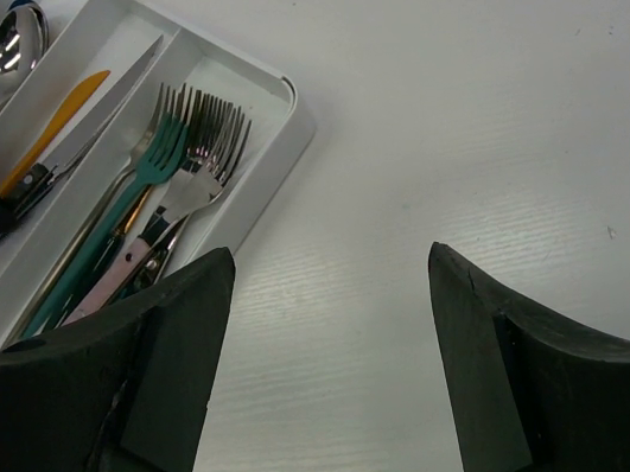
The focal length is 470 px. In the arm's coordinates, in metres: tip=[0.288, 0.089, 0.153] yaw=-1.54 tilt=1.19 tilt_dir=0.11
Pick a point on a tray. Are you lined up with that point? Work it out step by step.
Tray: at (102, 29)
Spot straight below the gripper: (384, 297)
Error right in the image ≈ -0.197 m
Error up in the image ≈ 0.196 m
Image right, in the arm's axes = (cos(yaw), sin(yaw)) = (cos(-1.54), sin(-1.54)) = (0.031, -1.000)
Image up, in the arm's axes = (-sin(yaw), cos(yaw)) = (1.000, 0.031)
Move = error right × image right + error up × image up = -0.197 × (0.031, -1.000) + 0.196 × (1.000, 0.031) = (0.190, 0.203) m
Goal = tip + move = (0.288, 0.089) + (0.190, 0.203) = (0.478, 0.292) m
Length of the move = √(0.190² + 0.203²) = 0.278 m
Lined up (within 0.02 m)? 0.278 ≥ 0.02, so no
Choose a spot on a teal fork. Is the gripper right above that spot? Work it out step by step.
Teal fork: at (158, 164)
Spot straight below the gripper: (384, 297)
Error right in the image ≈ -0.142 m
Error up in the image ≈ 0.088 m
Image right, in the arm's axes = (cos(yaw), sin(yaw)) = (cos(-1.54), sin(-1.54)) = (0.031, -1.000)
Image up, in the arm's axes = (-sin(yaw), cos(yaw)) = (1.000, 0.031)
Move = error right × image right + error up × image up = -0.142 × (0.031, -1.000) + 0.088 × (1.000, 0.031) = (0.084, 0.145) m
Goal = tip + move = (0.288, 0.089) + (0.084, 0.145) = (0.372, 0.234) m
Length of the move = √(0.084² + 0.145²) = 0.168 m
Lined up (within 0.02 m)? 0.168 ≥ 0.02, so no
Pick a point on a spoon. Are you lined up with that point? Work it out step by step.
Spoon: at (18, 43)
Spot straight below the gripper: (384, 297)
Error right in the image ≈ -0.252 m
Error up in the image ≈ 0.182 m
Image right, in the arm's axes = (cos(yaw), sin(yaw)) = (cos(-1.54), sin(-1.54)) = (0.031, -1.000)
Image up, in the arm's axes = (-sin(yaw), cos(yaw)) = (1.000, 0.031)
Move = error right × image right + error up × image up = -0.252 × (0.031, -1.000) + 0.182 × (1.000, 0.031) = (0.174, 0.258) m
Goal = tip + move = (0.288, 0.089) + (0.174, 0.258) = (0.462, 0.347) m
Length of the move = √(0.174² + 0.258²) = 0.311 m
Lined up (within 0.02 m)? 0.311 ≥ 0.02, so no
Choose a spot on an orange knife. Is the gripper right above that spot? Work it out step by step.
Orange knife: at (84, 90)
Spot straight below the gripper: (384, 297)
Error right in the image ≈ -0.211 m
Error up in the image ≈ 0.153 m
Image right, in the arm's axes = (cos(yaw), sin(yaw)) = (cos(-1.54), sin(-1.54)) = (0.031, -1.000)
Image up, in the arm's axes = (-sin(yaw), cos(yaw)) = (1.000, 0.031)
Move = error right × image right + error up × image up = -0.211 × (0.031, -1.000) + 0.153 × (1.000, 0.031) = (0.146, 0.216) m
Goal = tip + move = (0.288, 0.089) + (0.146, 0.216) = (0.434, 0.305) m
Length of the move = √(0.146² + 0.216²) = 0.261 m
Lined up (within 0.02 m)? 0.261 ≥ 0.02, so no
